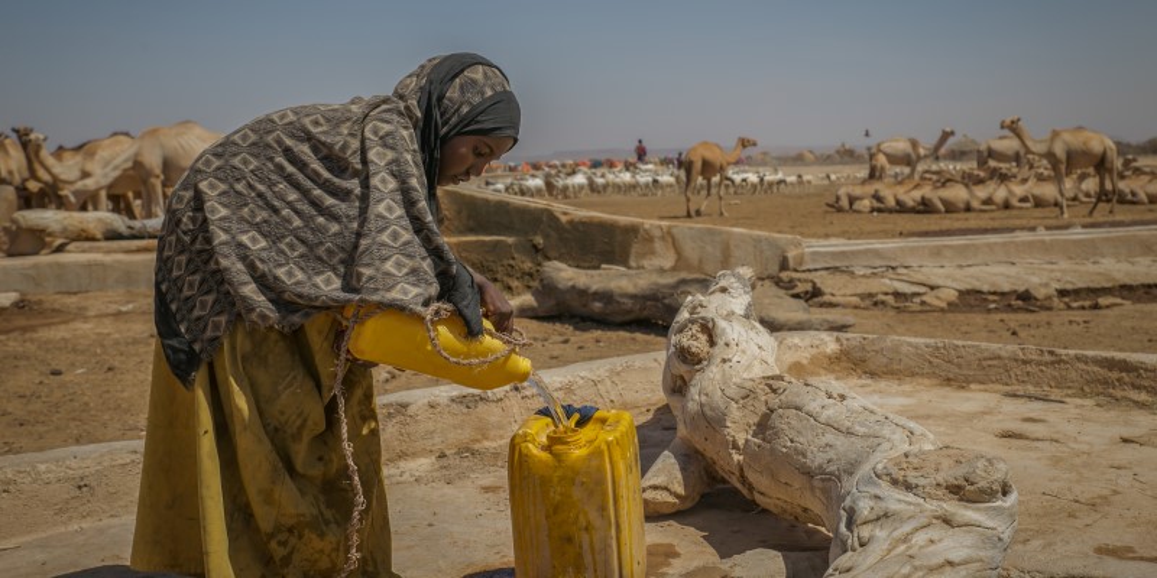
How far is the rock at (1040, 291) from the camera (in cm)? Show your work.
Edge pixels: (1017, 295), (1056, 289)
Actual size ≈ 33.5 cm
Apparent size = √((1056 − 1017)² + (295 − 289)²) = 39 px
Focal length ≈ 1040 px
Depth = focal length × actual size / apparent size = 1040 × 33.5 / 39 = 893.3 cm
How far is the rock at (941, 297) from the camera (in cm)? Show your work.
Edge pixels: (918, 298), (958, 298)
Actual size ≈ 34.0 cm
Apparent size = 958 − 918 = 40 px
Depth = focal length × actual size / apparent size = 1040 × 34.0 / 40 = 884.0 cm
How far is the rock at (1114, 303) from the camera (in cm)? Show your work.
Edge pixels: (1093, 304), (1130, 301)
Actual size ≈ 30.8 cm
Apparent size = √((1130 − 1093)² + (304 − 301)²) = 37 px
Depth = focal length × actual size / apparent size = 1040 × 30.8 / 37 = 865.7 cm
